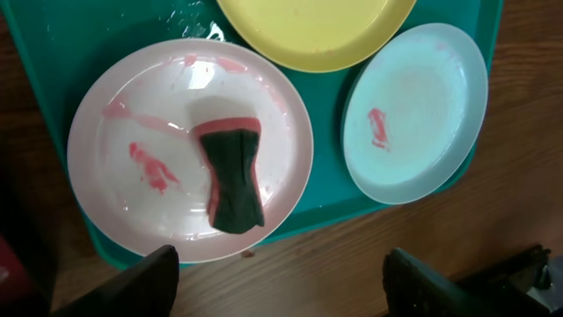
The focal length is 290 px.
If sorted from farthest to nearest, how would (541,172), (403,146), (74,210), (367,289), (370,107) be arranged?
(541,172) > (367,289) > (403,146) > (370,107) > (74,210)

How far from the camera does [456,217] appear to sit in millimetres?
412

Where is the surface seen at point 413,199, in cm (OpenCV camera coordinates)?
(15.0, 4.6, 32.9)

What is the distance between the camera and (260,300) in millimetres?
332

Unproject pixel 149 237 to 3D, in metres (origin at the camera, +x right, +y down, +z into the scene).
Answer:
(-0.115, 0.067, 0.246)

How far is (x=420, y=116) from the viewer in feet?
1.030

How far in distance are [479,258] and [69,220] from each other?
1.881 feet

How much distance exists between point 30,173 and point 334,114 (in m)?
0.251

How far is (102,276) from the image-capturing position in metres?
0.252

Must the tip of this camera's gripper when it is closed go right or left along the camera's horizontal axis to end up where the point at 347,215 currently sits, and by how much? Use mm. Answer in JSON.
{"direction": "right", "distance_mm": 71}

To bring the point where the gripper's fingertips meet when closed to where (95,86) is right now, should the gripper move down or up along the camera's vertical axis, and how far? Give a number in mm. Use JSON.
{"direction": "up", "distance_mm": 80}

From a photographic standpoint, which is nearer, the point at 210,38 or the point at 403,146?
the point at 210,38

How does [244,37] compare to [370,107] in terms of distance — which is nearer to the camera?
[244,37]

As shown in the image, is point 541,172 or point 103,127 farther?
point 541,172

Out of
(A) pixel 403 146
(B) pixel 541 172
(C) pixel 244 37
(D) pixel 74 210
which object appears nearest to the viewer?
(C) pixel 244 37

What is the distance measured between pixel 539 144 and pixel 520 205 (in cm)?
10.5

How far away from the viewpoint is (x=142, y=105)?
21.4 centimetres

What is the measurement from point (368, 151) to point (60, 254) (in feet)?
0.972

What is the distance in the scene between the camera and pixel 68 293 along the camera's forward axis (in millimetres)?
247

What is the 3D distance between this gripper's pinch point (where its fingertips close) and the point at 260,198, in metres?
0.158

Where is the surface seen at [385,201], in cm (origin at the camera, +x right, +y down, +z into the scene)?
(11.4, 4.6, 31.6)

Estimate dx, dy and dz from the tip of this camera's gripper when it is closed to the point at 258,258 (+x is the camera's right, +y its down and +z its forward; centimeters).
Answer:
(-2.6, 7.4, 21.4)

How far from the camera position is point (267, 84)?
240 millimetres

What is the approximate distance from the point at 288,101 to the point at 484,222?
397mm

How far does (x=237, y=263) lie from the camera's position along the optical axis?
302 mm

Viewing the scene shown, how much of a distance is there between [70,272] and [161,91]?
0.573 ft

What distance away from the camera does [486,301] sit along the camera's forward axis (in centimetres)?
44.0
